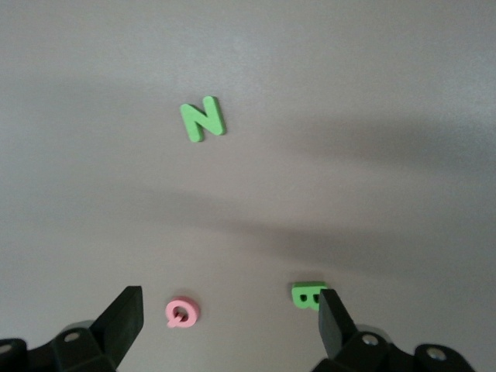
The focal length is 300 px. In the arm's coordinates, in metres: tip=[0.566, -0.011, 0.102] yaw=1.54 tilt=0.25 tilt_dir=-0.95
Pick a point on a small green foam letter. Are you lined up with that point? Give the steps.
Small green foam letter: at (211, 120)
Where the gripper would land: (262, 231)
Error right in the image ≈ -0.038 m
Error up in the image ≈ 0.097 m
Image right, in the arm's axes = (cos(yaw), sin(yaw)) = (cos(1.54), sin(1.54)) = (0.031, 1.000)
Image up, in the arm's axes = (-sin(yaw), cos(yaw)) = (-1.000, 0.031)
Move = error right × image right + error up × image up = -0.038 × (0.031, 1.000) + 0.097 × (-1.000, 0.031) = (-0.098, -0.035) m
New position = tip + move = (0.566, -0.011) + (-0.098, -0.035) = (0.468, -0.046) m
Length of the move = √((-0.098)² + (-0.035)²) = 0.104 m
Lined up (within 0.02 m)? 0.104 ≥ 0.02, so no
